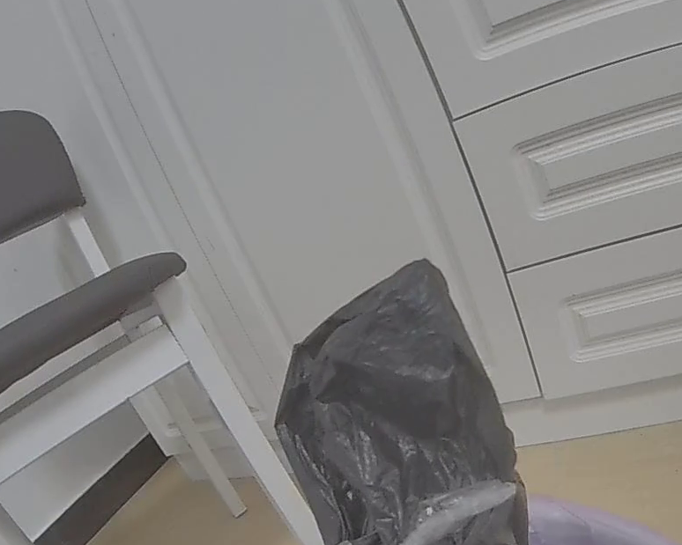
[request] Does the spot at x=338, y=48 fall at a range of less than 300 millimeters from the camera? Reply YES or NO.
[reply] NO.
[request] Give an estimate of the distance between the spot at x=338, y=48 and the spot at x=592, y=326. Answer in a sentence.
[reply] The 3D distance between the spot at x=338, y=48 and the spot at x=592, y=326 comes to 438 millimeters.
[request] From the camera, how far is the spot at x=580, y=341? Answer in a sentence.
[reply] The scene depth at the spot at x=580, y=341 is 509 millimeters.
